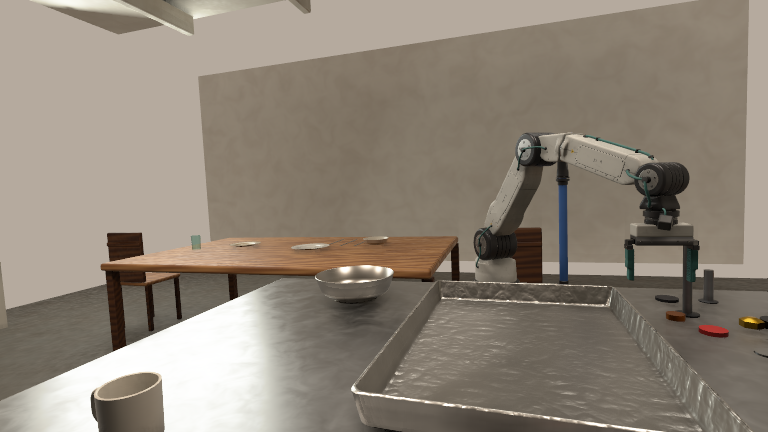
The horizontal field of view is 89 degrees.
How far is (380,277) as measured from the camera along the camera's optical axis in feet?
4.513

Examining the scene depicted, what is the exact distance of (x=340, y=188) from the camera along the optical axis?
6996 millimetres

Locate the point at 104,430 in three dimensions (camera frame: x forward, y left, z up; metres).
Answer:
(0.541, 0.387, -0.297)

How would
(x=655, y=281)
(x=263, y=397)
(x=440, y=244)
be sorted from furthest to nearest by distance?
(x=655, y=281)
(x=440, y=244)
(x=263, y=397)

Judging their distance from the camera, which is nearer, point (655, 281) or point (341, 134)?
point (655, 281)

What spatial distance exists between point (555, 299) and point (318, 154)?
6.321m

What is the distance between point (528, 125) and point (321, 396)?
19.898 ft

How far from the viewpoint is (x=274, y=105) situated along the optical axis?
285.07 inches

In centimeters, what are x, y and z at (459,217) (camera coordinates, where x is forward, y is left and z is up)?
(643.1, -124.1, -2.5)

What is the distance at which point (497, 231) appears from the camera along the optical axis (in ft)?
4.810

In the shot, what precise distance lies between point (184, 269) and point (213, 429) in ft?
7.989

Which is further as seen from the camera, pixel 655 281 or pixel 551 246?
pixel 551 246

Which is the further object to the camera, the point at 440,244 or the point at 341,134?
the point at 341,134

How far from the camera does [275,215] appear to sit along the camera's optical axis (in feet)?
24.350

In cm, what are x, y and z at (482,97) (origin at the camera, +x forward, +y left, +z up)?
(617.7, -155.5, 187.0)

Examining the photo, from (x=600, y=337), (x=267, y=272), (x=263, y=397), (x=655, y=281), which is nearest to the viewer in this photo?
(x=263, y=397)

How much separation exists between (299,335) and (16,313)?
5437 mm

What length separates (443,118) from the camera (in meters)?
6.377

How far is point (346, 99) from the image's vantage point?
6.829 meters

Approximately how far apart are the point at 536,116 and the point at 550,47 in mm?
1018

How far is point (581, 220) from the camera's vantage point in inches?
232.68

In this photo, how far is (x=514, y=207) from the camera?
1.387 metres

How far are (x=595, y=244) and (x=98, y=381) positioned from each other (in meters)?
6.332
